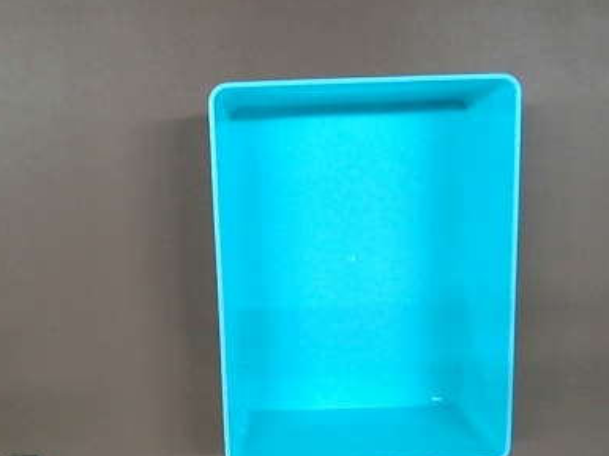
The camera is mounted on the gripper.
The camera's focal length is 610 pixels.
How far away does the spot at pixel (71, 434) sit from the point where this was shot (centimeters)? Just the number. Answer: 58.7
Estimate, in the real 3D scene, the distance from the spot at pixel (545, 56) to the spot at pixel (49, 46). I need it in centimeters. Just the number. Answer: 45.2
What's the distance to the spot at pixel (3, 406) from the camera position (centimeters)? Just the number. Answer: 58.1
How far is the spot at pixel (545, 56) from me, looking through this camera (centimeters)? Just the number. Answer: 57.4
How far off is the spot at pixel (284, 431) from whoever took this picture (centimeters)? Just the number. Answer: 55.5
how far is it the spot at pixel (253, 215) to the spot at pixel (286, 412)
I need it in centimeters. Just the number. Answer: 19.5
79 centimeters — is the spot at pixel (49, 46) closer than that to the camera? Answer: Yes.
